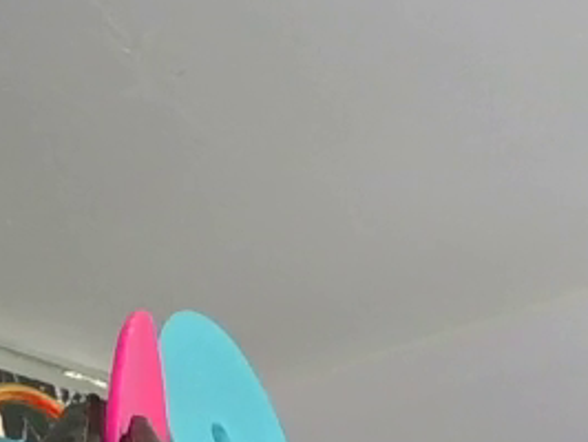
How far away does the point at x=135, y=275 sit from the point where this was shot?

27.6 inches

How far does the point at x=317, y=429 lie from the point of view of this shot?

39.4 inches

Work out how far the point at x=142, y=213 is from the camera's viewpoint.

24.5 inches

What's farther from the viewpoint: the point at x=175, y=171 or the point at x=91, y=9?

the point at x=175, y=171

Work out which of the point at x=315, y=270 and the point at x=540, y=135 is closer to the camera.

the point at x=540, y=135

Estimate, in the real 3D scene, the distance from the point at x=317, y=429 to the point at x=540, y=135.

18.4 inches

